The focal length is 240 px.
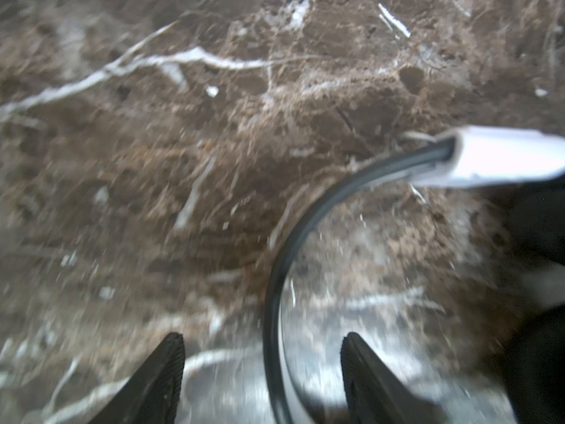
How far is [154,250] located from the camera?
12.7 cm

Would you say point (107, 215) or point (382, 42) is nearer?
point (107, 215)

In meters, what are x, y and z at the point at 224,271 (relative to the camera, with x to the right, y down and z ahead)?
(-0.033, 0.031, 0.132)

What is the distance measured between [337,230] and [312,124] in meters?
0.061

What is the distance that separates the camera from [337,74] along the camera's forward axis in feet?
0.478

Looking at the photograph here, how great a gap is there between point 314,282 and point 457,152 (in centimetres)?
8.8

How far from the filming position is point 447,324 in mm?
151

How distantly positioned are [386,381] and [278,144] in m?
0.112

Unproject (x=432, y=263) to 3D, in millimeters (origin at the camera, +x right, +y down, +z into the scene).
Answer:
(89, 29, 151)

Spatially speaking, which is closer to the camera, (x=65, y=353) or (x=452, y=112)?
(x=65, y=353)

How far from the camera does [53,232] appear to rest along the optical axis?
0.390 ft

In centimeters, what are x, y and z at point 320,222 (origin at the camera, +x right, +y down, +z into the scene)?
(2.1, 0.6, 14.1)

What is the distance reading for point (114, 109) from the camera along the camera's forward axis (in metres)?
0.126

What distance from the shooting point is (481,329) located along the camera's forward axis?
15.4 centimetres

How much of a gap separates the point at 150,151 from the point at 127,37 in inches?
2.47

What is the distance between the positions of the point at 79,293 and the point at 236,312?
86mm

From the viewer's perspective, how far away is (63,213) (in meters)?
0.120

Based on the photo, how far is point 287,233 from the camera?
0.138m

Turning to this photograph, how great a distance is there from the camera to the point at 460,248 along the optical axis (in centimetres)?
15.4

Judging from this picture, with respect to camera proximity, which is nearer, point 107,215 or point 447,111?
point 107,215

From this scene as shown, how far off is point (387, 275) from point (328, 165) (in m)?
0.070
